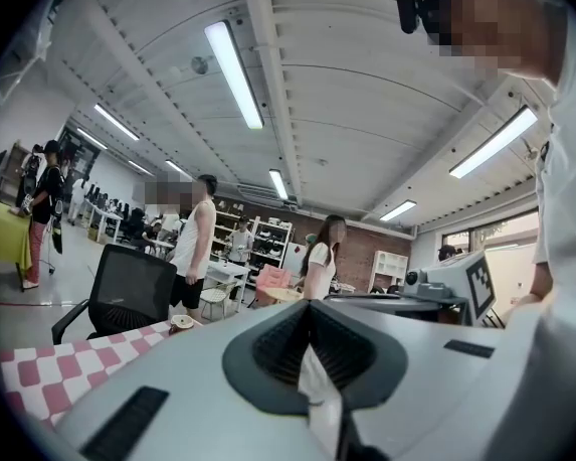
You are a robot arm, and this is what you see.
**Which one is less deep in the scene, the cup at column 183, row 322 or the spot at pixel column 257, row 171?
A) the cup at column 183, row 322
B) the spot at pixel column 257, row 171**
A)

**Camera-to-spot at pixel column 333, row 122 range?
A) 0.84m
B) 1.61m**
B)

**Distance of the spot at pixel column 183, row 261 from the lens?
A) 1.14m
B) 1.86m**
A)

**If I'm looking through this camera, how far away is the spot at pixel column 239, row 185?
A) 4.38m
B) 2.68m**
A)

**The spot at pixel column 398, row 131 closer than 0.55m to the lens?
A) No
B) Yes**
A)

